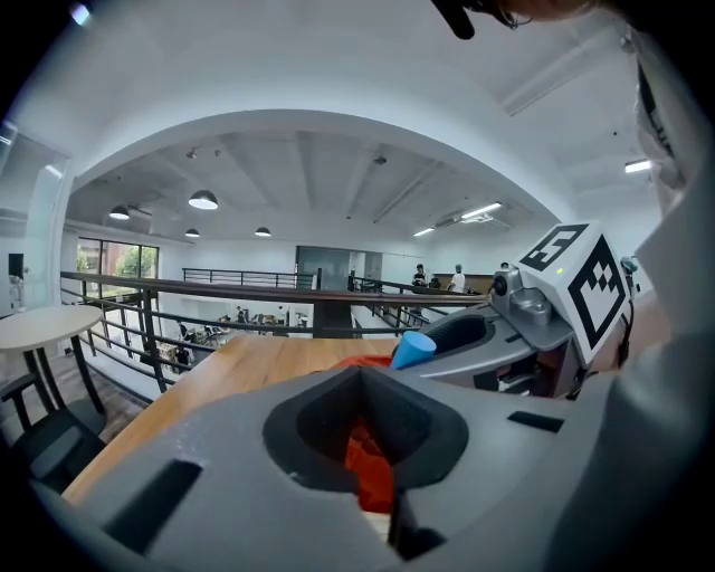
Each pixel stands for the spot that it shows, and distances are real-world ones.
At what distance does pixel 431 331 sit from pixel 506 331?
0.074 m

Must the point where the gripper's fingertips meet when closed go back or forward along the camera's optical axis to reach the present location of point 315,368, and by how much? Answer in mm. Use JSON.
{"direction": "forward", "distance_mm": 476}

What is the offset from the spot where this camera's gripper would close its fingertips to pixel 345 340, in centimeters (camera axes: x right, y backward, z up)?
(-7.3, -77.4, -24.9)

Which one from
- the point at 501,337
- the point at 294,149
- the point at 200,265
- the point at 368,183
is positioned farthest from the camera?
the point at 200,265

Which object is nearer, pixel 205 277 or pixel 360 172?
pixel 360 172

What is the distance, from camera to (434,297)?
114.5cm

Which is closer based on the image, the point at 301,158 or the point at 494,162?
the point at 494,162

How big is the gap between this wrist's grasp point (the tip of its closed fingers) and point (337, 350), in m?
0.708

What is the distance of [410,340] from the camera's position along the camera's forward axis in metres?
0.129

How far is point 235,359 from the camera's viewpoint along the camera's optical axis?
0.542 m

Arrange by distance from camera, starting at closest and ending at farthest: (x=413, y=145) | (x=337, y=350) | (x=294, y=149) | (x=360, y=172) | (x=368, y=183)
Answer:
(x=337, y=350) < (x=413, y=145) < (x=294, y=149) < (x=360, y=172) < (x=368, y=183)

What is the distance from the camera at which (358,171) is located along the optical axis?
3704mm

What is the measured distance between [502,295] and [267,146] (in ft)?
14.249

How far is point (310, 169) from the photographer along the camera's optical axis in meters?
3.668

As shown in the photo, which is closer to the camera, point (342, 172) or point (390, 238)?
point (342, 172)

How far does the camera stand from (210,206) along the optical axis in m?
2.243

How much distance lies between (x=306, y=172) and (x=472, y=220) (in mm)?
4555

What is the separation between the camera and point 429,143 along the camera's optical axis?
1.023 m

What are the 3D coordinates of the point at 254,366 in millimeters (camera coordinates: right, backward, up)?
(-376, -523, -301)

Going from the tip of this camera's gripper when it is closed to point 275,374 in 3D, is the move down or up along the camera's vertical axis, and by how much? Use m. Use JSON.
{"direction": "down", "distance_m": 0.257}

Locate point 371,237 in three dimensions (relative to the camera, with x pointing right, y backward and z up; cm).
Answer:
(53.4, -648.2, 183.7)

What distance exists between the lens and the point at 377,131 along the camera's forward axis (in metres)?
0.973

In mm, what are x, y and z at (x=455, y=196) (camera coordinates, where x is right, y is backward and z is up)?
(2627, -3902, 2383)

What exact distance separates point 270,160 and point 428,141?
3.794 metres

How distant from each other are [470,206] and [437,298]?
476.1cm

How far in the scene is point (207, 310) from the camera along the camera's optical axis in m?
5.935

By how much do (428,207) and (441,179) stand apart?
1617 mm
